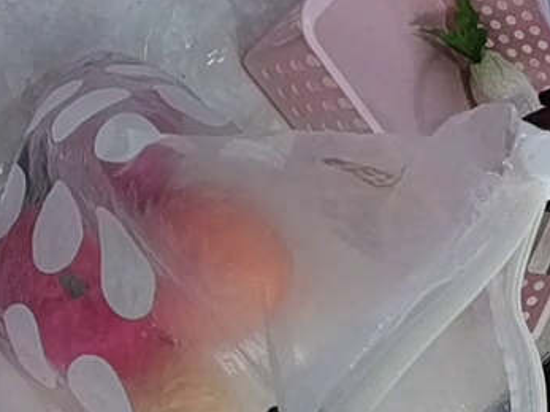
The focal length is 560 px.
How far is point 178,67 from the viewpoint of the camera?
1.042ft

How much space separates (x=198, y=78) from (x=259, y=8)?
0.066 m

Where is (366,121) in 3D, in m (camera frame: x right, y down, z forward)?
(0.048, -0.044, 0.287)

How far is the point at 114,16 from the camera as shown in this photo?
11.67 inches

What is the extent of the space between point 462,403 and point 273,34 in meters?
0.354

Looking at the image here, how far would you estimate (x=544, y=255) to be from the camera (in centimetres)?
41.7

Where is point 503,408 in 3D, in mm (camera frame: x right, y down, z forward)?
(220, 202, 495)

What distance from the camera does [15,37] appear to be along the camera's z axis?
26.7 cm

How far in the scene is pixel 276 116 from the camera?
35.3 centimetres

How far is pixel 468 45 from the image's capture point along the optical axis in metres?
0.419

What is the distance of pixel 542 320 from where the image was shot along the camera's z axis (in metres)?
0.380

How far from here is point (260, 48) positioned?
31.5 centimetres

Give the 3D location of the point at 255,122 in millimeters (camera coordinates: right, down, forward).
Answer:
(-12, -52, 345)

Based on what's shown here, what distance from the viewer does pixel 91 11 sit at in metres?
0.289
